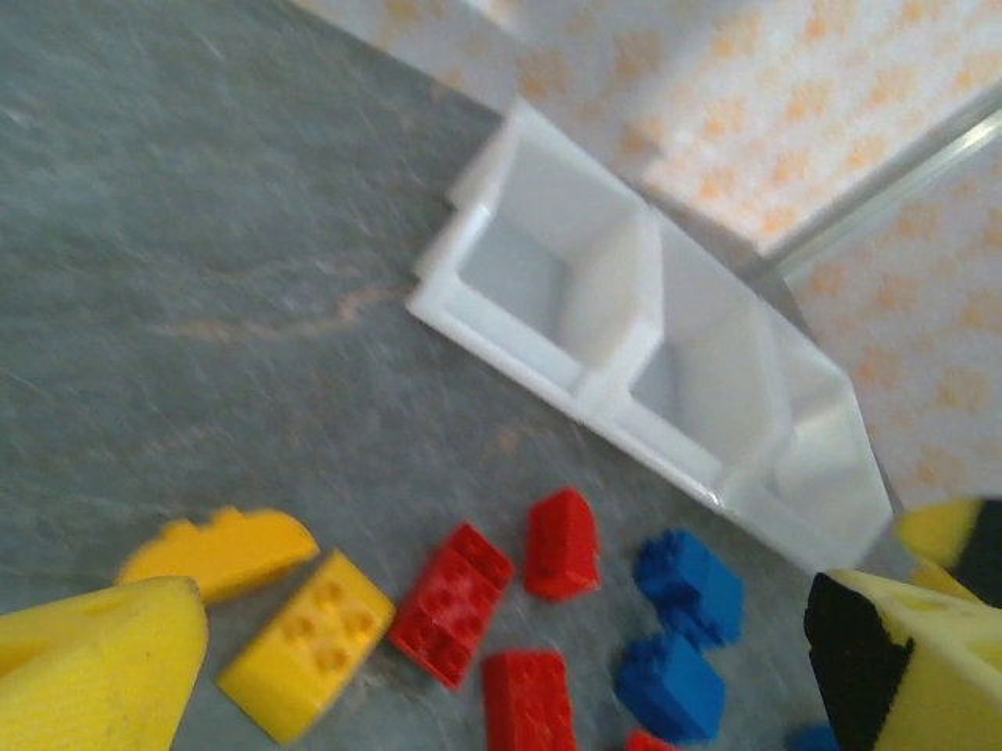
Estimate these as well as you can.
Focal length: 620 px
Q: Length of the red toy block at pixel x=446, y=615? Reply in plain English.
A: A ruler laid along the red toy block at pixel x=446, y=615 would read about 5.9cm.
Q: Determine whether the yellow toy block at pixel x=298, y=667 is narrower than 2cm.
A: Nope
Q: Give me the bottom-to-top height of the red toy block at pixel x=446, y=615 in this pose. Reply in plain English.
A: The red toy block at pixel x=446, y=615 rises 2.3cm from the counter.
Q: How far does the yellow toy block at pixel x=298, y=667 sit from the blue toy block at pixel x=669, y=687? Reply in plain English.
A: Going straight from the blue toy block at pixel x=669, y=687 to the yellow toy block at pixel x=298, y=667 covers 17.4cm.
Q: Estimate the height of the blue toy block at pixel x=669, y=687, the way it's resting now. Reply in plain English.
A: In this pose, the height of the blue toy block at pixel x=669, y=687 is 3.3cm.
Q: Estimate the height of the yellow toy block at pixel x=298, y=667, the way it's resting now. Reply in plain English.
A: The yellow toy block at pixel x=298, y=667 stands 2.3cm high.
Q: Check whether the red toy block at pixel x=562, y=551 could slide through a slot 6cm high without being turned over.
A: Yep
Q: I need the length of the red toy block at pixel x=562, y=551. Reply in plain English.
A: The longest side of the red toy block at pixel x=562, y=551 is approximately 5.3cm.
